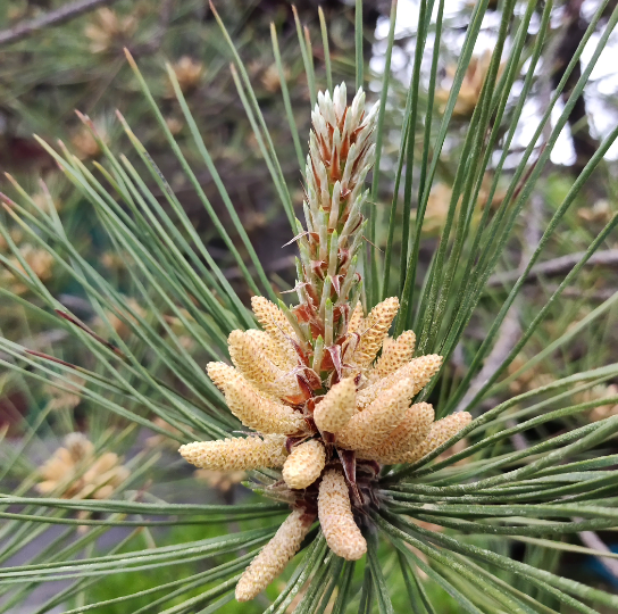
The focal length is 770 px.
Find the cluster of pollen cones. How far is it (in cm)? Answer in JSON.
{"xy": [325, 366], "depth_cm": 16.9}
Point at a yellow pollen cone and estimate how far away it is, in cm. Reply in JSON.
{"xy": [236, 453], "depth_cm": 16.0}
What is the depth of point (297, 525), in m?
0.167
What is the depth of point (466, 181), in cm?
15.8
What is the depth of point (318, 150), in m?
0.156
